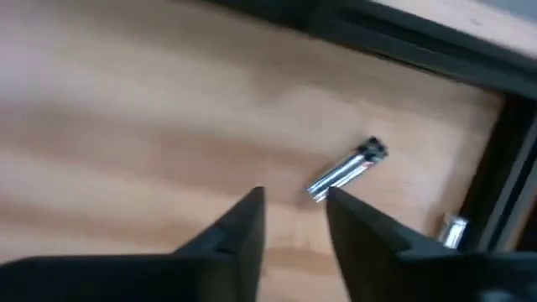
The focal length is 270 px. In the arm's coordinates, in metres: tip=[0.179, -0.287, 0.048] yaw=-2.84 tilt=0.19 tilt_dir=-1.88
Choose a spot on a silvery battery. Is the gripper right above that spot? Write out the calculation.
Silvery battery: pixel (344, 170)
Going straight down, the gripper lands at: (281, 164)
Gap right in the picture ≈ 0.038 m
Gap up in the picture ≈ -0.005 m
Picture right, in the arm's axes = (cos(yaw), sin(yaw)) = (cos(-2.84), sin(-2.84)) = (-0.955, -0.297)
Picture up, in the arm's axes = (-sin(yaw), cos(yaw)) = (0.297, -0.955)
Move = gap right × picture right + gap up × picture up = 0.038 × (-0.955, -0.297) + (-0.005) × (0.297, -0.955) = (-0.038, -0.007) m
Target = tip + move = (0.179, -0.287) + (-0.038, -0.007) = (0.141, -0.294) m
Distance to move = √((-0.038)² + (-0.007)²) = 0.039 m
Lined up (within 0.02 m)? 0.039 ≥ 0.02, so no
